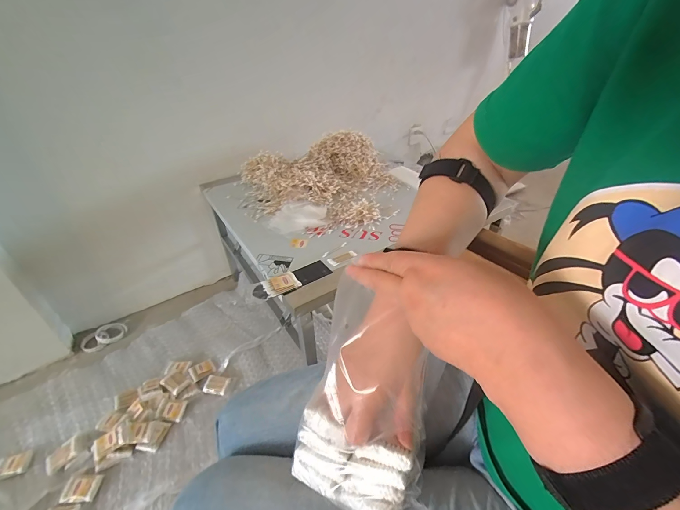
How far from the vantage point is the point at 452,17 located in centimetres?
141.9

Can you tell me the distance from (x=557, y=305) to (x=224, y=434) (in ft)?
1.374

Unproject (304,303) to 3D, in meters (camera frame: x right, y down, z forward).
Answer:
(-0.073, 0.101, 0.646)

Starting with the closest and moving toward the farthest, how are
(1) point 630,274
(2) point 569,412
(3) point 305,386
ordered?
(2) point 569,412 → (1) point 630,274 → (3) point 305,386

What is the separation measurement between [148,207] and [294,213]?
0.566 metres

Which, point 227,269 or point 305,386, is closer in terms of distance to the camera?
point 305,386

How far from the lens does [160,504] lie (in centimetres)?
73.2

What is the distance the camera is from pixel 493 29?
1555 mm

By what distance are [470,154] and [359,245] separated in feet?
1.597

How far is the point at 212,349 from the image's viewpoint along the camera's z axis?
110.1 centimetres

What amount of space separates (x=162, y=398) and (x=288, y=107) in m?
1.058

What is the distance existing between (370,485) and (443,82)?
5.755 ft

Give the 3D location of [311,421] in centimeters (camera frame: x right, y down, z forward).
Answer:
(-2.9, 17.1, 32.0)

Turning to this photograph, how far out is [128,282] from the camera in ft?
3.825

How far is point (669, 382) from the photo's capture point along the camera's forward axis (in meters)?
0.171

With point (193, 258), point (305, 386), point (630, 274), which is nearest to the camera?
point (630, 274)

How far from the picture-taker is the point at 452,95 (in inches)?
64.71

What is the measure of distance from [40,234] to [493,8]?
80.85 inches

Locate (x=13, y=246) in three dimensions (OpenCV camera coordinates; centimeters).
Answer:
(-93.5, -2.3, 89.1)

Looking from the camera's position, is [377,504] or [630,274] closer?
[630,274]

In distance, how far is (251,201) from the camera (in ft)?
3.355

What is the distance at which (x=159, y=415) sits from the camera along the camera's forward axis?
893mm

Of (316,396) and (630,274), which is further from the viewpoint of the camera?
(316,396)
